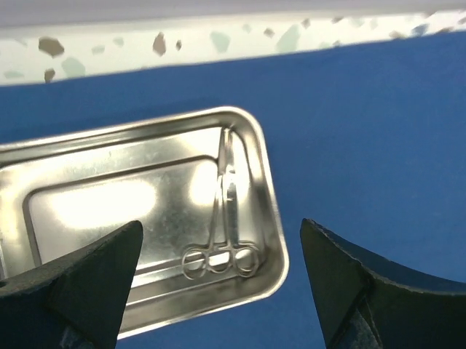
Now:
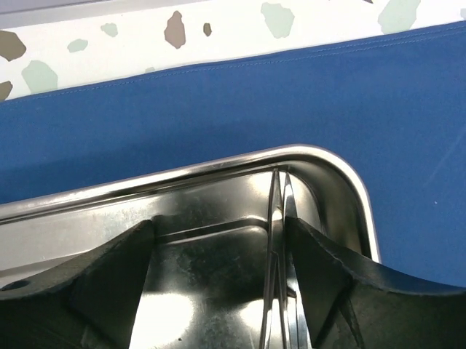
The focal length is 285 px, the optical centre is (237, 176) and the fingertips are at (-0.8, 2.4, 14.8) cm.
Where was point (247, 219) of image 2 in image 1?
[203, 155]
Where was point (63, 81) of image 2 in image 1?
[89, 71]
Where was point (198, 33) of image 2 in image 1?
[173, 46]
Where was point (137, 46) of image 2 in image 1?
[136, 52]
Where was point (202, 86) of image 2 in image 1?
[175, 78]
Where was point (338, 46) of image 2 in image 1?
[253, 58]
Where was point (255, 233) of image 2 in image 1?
[208, 164]
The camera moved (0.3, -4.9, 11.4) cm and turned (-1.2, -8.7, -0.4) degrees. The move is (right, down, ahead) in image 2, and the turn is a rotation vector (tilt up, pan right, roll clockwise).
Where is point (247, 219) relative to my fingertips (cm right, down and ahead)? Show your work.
Match in image 1: (203, 155)
Lens distortion: small
Without the rotation = (203, 155) rotated by (1.2, 8.7, 0.4) degrees = (247, 149)
Disparity in y = 149 − 219 = -70 px
Pixels from centre = 149 − 176 = -27 px
Depth = (focal length × move down − pixels from centre × move ahead) / disparity = (285 × (-4.9) − (-27) × 11.4) / (-70) = (-1396.5 − (-307.8)) / (-70) = -1088.7 / (-70) = 15.6 cm
Right of the camera = (x − centre x) × depth / focal length = (247 − 237) × 15.6 / 285 = 0.5 cm
Down from the camera = (y − centre y) × depth / focal length = (219 − 176) × 15.6 / 285 = 2.4 cm
From the fingertips = (right, down, depth) − fingertips = (0.5, 2.4, 15.6) − (-0.8, 2.4, 14.8) = (1.3, 0.0, 0.8) cm
Between the fingers? maybe
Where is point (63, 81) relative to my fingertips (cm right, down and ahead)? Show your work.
Match in image 1: (89, 71)
Lens distortion: small
Without the rotation = (89, 71) rotated by (1.2, 8.7, 0.4) degrees = (140, 70)
Disparity in x = 140 − 63 = 77 px
Pixels from centre = 140 − 237 = -97 px
Depth = (focal length × move right − pixels from centre × move ahead) / disparity = (285 × 0.3 − (-97) × 11.4) / 77 = (85.5 − (-1105.8)) / 77 = 1191.3 / 77 = 15.5 cm
Right of the camera ≈ -9.6 cm
Down from the camera ≈ -5.3 cm
From the fingertips = (right, down, depth) − fingertips = (-9.6, -5.3, 15.5) − (-0.8, 2.4, 14.8) = (-8.8, -7.7, 0.7) cm
Between the fingers? no
